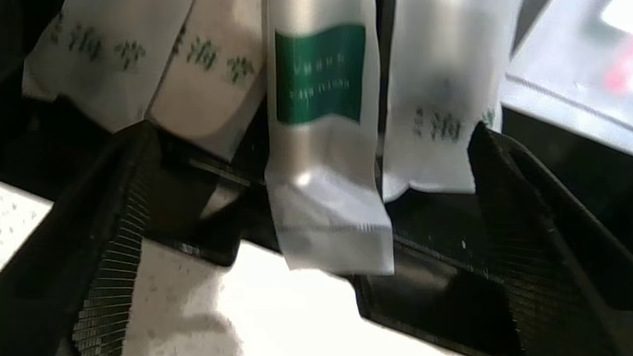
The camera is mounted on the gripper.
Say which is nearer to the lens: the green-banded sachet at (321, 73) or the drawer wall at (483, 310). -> the green-banded sachet
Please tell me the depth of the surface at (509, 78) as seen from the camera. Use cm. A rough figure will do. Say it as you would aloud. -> sixteen centimetres
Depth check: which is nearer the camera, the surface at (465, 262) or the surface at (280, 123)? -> the surface at (280, 123)
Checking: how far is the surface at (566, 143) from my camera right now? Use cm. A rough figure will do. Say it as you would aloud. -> eighteen centimetres
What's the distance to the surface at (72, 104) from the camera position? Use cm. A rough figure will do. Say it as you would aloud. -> fifteen centimetres
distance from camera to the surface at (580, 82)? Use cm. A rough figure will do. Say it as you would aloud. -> sixteen centimetres
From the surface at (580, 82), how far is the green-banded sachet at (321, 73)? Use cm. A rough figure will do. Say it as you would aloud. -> eight centimetres
